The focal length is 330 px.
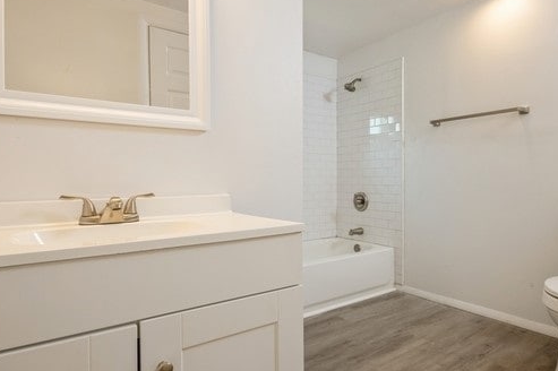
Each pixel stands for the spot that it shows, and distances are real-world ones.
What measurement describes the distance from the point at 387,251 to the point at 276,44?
6.54 ft

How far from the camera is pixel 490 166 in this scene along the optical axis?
6.95 ft

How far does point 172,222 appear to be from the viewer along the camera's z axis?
1198 millimetres

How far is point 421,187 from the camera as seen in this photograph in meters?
2.57

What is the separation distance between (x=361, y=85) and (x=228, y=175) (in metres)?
2.17

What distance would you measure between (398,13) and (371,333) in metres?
2.31

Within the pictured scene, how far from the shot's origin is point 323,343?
1.95 meters

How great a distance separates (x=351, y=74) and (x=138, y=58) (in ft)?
7.78

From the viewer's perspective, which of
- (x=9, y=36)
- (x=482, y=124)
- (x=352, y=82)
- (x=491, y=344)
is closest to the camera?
(x=9, y=36)

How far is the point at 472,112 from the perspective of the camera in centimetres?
222

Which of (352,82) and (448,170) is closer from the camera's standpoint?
(448,170)

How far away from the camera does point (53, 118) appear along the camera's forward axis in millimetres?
1115

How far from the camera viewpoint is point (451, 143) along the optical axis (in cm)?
236

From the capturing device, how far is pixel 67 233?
1.04 metres

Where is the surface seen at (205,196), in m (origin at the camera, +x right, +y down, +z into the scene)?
(-0.28, 0.04, 1.33)

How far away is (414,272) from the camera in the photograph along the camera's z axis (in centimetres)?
264

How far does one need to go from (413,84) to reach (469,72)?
45cm

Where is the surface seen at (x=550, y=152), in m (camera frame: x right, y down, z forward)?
(1.64, -0.20, 1.82)

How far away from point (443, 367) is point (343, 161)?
2083 mm

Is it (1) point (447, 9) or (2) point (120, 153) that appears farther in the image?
(1) point (447, 9)

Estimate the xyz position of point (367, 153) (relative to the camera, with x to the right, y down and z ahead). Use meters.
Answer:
(0.86, -0.31, 3.06)

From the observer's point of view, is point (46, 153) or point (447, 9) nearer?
point (46, 153)

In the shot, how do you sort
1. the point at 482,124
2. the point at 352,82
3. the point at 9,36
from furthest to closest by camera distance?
1. the point at 352,82
2. the point at 482,124
3. the point at 9,36
